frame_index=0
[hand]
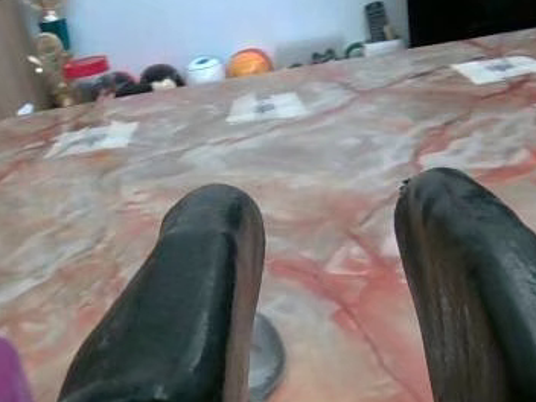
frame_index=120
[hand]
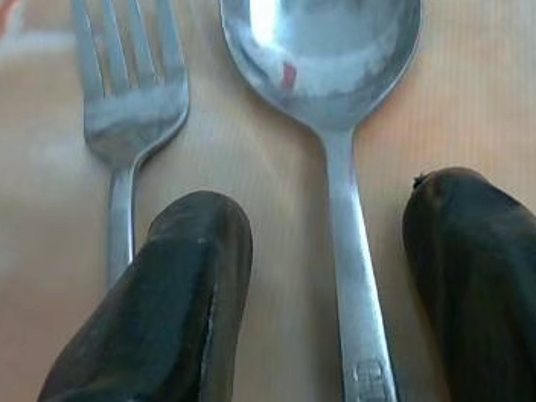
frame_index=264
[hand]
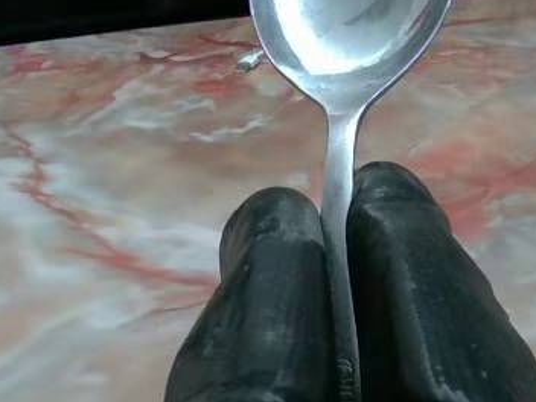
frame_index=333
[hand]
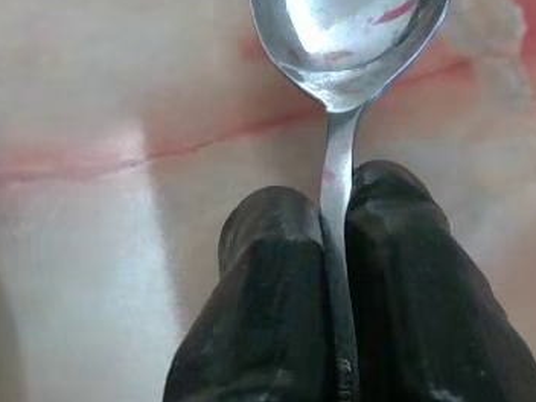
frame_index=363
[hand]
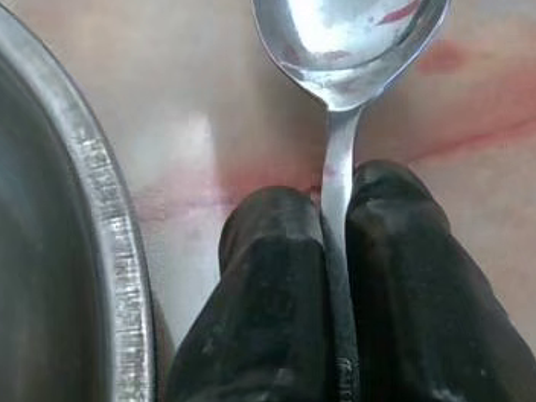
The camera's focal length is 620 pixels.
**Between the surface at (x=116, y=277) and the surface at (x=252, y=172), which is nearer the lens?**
The surface at (x=116, y=277).

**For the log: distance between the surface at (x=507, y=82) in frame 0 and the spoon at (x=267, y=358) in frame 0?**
About 53.3 centimetres, straight-line.

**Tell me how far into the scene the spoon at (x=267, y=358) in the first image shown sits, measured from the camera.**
I'd say 30.5 centimetres.

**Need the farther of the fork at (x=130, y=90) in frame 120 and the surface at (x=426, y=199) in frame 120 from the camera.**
The fork at (x=130, y=90) in frame 120 is more distant.

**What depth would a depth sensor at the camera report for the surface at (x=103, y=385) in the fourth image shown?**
Roughly 11.4 centimetres.

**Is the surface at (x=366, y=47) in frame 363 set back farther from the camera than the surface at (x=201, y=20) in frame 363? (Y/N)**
N.

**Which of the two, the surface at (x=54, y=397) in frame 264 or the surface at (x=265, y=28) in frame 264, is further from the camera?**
The surface at (x=54, y=397) in frame 264 is further away.

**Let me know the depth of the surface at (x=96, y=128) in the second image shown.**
Roughly 13.1 centimetres.

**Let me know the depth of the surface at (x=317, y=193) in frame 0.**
Somewhere near 50.2 centimetres.

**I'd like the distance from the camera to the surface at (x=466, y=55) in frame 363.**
It's roughly 14.8 centimetres from the lens.

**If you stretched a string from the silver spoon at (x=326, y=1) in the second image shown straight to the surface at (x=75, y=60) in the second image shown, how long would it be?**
approx 5.9 centimetres

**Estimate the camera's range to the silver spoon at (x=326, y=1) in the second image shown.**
Around 12.6 centimetres.

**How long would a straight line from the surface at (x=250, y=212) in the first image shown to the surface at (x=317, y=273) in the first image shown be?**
29.2 centimetres or so.

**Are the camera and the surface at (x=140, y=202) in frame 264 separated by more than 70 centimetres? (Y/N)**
N.

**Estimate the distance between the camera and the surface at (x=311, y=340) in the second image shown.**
I'd estimate 9.7 centimetres.

